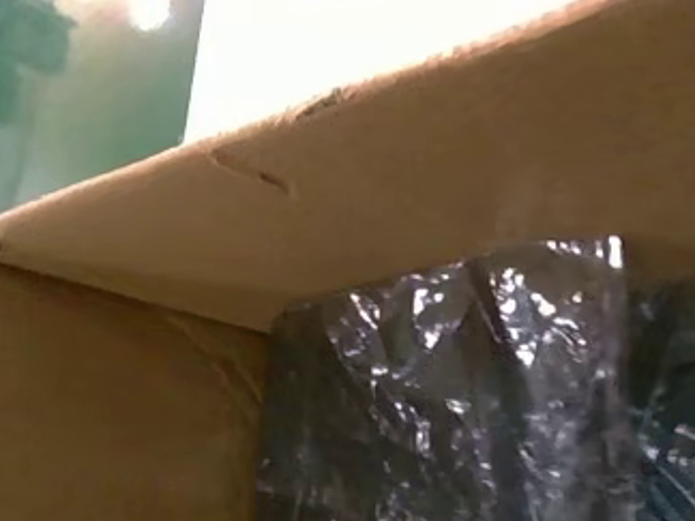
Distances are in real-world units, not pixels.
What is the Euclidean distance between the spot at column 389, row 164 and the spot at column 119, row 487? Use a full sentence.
The 3D distance between the spot at column 389, row 164 and the spot at column 119, row 487 comes to 6.0 inches.
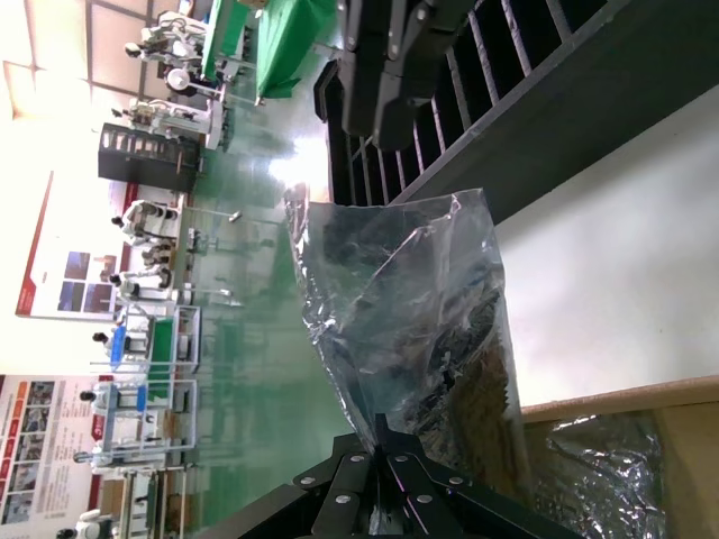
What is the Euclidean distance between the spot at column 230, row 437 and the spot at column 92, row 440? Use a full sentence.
The 3D distance between the spot at column 230, row 437 and the spot at column 92, row 440 comes to 117.6 inches.
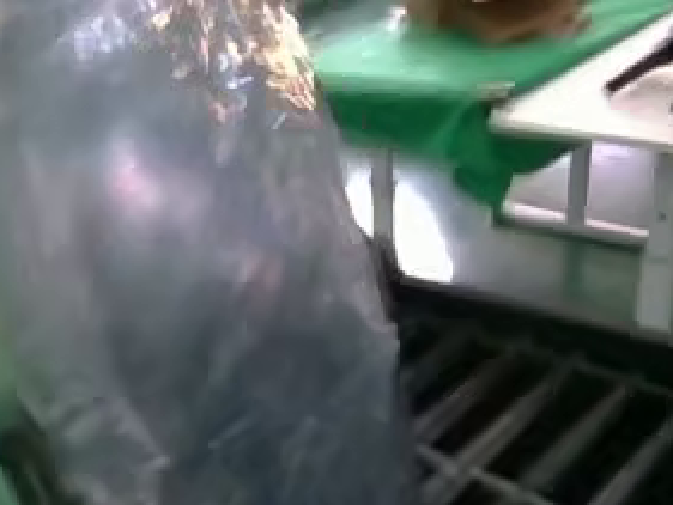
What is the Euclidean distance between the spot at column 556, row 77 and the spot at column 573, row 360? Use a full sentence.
The 3D distance between the spot at column 556, row 77 and the spot at column 573, row 360 comes to 49.6 inches.
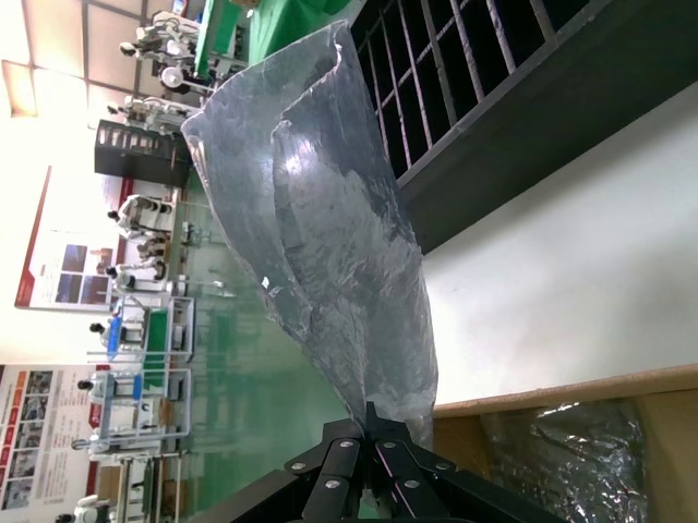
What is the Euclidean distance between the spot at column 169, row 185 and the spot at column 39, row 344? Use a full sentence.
The 3D distance between the spot at column 169, row 185 and the spot at column 39, row 344 comes to 123.0 inches.
